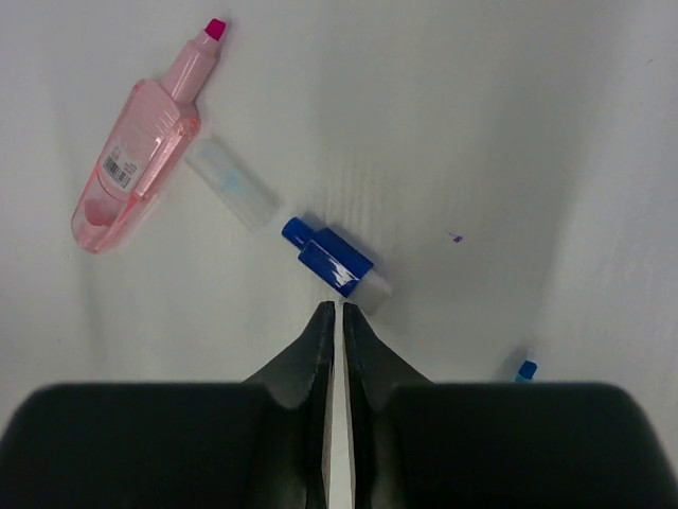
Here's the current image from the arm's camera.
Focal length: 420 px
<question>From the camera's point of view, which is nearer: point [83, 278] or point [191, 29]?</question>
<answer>Point [191, 29]</answer>
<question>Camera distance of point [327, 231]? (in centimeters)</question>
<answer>15 cm</answer>
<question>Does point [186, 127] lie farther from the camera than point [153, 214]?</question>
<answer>No</answer>
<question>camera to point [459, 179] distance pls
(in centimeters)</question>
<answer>13 cm</answer>
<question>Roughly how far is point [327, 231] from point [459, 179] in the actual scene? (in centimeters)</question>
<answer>5 cm</answer>
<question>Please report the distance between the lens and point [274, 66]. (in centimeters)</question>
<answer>14 cm</answer>
